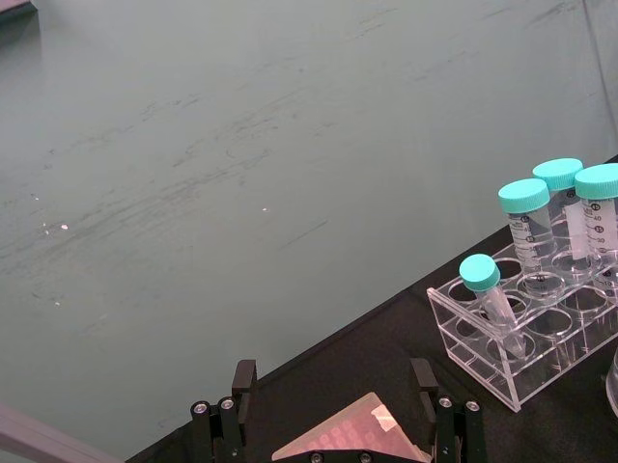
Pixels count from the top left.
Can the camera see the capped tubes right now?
yes
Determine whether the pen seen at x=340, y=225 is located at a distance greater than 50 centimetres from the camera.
I don't see the pen anywhere in the frame.
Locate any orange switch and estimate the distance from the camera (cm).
I'd need a view that shows the orange switch, and this one doesn't.
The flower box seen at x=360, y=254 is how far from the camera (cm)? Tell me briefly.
I can't see the flower box here.
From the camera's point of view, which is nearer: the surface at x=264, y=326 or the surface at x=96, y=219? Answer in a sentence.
Out of the surface at x=264, y=326 and the surface at x=96, y=219, closest to the camera is the surface at x=96, y=219.
